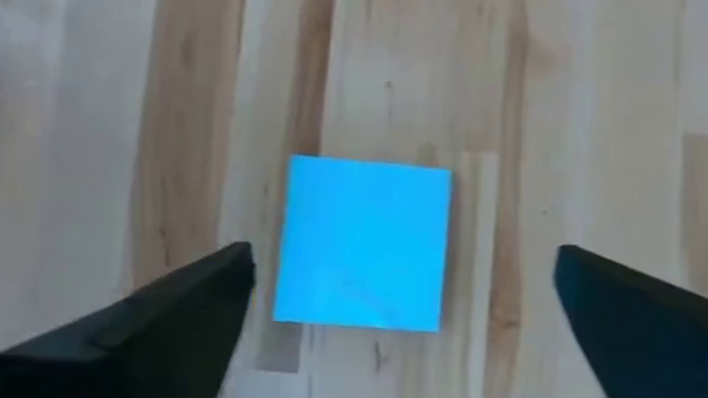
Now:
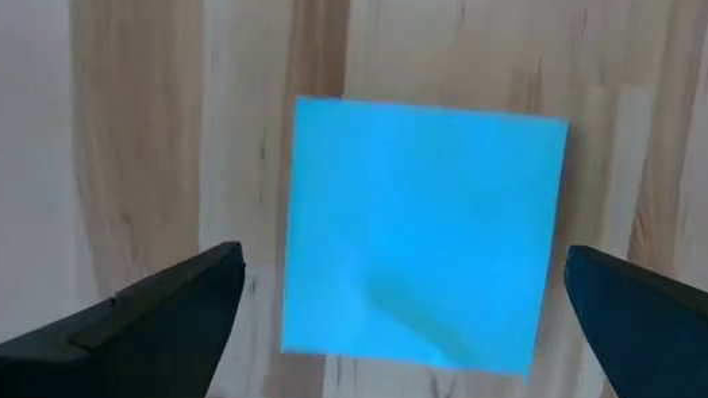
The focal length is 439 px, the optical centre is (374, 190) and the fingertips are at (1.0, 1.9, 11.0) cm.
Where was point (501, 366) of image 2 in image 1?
[420, 326]
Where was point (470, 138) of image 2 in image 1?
[395, 180]
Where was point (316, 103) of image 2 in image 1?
[303, 159]
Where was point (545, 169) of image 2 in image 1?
[439, 199]
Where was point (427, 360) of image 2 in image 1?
[372, 323]
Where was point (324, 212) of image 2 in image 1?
[308, 227]
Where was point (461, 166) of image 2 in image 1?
[390, 198]
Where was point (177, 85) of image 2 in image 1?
[211, 148]
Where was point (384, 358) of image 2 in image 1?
[344, 324]
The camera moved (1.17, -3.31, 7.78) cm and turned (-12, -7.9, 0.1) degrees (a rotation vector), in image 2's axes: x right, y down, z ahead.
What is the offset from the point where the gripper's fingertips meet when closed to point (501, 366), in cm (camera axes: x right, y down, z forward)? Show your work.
In image 1: (420, 326)
Lens distortion: small
With the camera's turn undone = (420, 326) rotated by (12, 7.9, -0.1) degrees = (480, 232)
Parallax in y = 232 - 366 = -134 px
Pixels from centre = 232 - 190 = 42 px
Depth = (focal length · move down - pixels from centre · move ahead) / parallax = (439 · (-3.31) - 42 · 7.78) / (-134) = (-1453.09 - 326.76) / (-134) = -1779.85 / (-134) = 13.3 cm
Right of the camera = (x - centre x) · depth / focal length = (501 - 374) · 13.3 / 439 = 3.8 cm
Down from the camera = (y - centre y) · depth / focal length = (366 - 190) · 13.3 / 439 = 5.3 cm
Offset = (right, down, depth) - fingertips = (3.8, 5.3, 13.3) - (1.0, 1.9, 11.0) = (2.8, 3.4, 2.3) cm
Between the fingers? no
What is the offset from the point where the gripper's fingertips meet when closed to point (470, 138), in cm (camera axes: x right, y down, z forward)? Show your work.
In image 1: (395, 180)
Lens distortion: small
With the camera's turn undone = (395, 180) rotated by (12, 7.9, -0.1) degrees = (458, 85)
Parallax in y = 85 - 138 = -53 px
Pixels from centre = 85 - 190 = -105 px
Depth = (focal length · move down - pixels from centre · move ahead) / parallax = (439 · (-3.31) - (-105) · 7.78) / (-53) = (-1453.09 - (-816.9)) / (-53) = -636.19 / (-53) = 12.0 cm
Right of the camera = (x - centre x) · depth / focal length = (470 - 374) · 12.0 / 439 = 2.6 cm
Down from the camera = (y - centre y) · depth / focal length = (138 - 190) · 12.0 / 439 = -1.4 cm
Offset = (right, down, depth) - fingertips = (2.6, -1.4, 12.0) - (1.0, 1.9, 11.0) = (1.6, -3.3, 1.0) cm
Between the fingers? no
